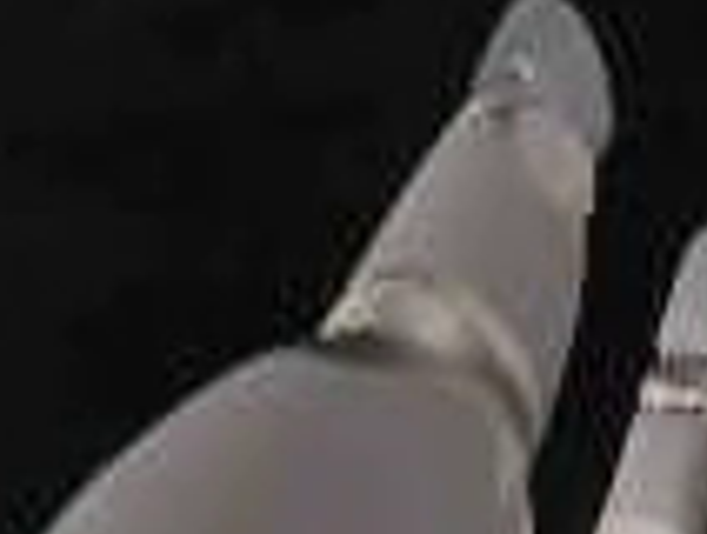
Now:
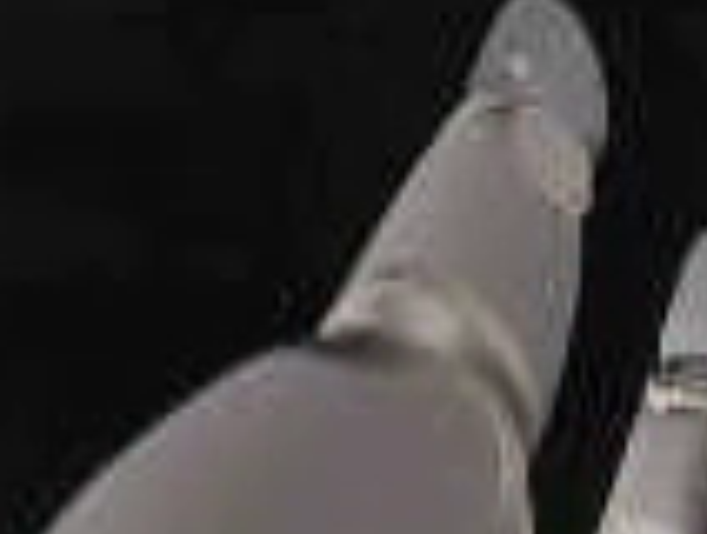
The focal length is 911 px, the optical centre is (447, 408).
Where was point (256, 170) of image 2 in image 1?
[311, 176]
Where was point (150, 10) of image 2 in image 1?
[200, 20]
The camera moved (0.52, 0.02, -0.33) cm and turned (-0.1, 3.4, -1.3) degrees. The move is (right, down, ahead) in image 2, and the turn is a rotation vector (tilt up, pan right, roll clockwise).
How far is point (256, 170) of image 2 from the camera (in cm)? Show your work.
Match in image 1: (311, 176)
Lens distortion: too large to triangulate
Depth by eye ~ 73.9 cm
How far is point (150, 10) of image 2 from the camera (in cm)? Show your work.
Match in image 1: (200, 20)
Lens distortion: too large to triangulate
Depth by eye ~ 82.2 cm
